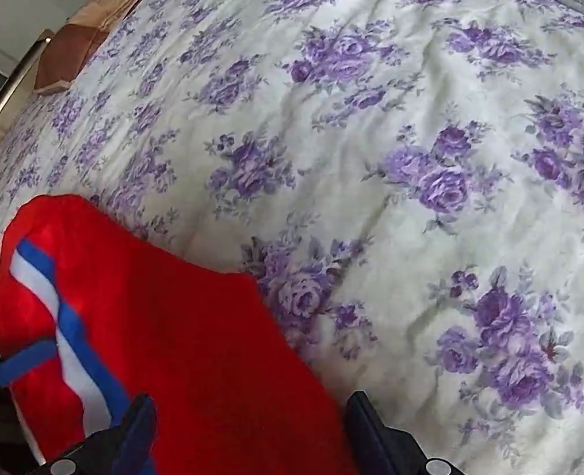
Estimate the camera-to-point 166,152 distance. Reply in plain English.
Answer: 22.1 cm, roughly.
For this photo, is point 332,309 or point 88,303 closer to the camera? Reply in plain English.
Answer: Pretty sure it's point 332,309.
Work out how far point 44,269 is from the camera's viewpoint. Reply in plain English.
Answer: Depth: 20.7 cm.
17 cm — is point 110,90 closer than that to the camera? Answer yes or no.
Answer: No
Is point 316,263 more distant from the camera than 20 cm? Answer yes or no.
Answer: No
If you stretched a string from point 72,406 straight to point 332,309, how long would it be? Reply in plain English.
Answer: That's roughly 17.3 cm.
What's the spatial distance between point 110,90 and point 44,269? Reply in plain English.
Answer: The distance is about 27.2 cm.
